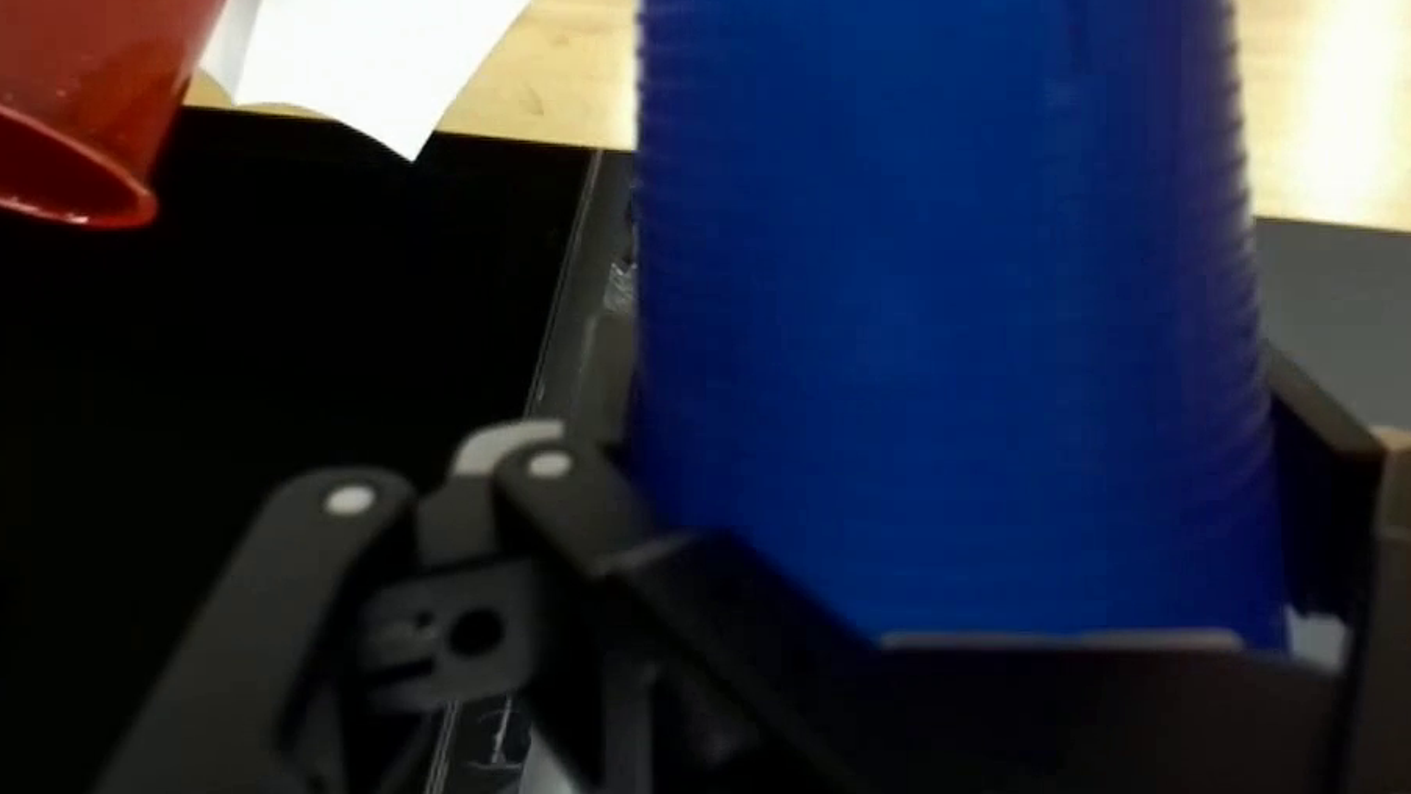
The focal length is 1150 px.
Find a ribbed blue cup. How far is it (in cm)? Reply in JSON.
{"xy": [952, 404], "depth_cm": 10.7}
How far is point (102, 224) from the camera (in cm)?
32.3
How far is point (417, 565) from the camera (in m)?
0.109
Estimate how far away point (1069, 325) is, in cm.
10.7
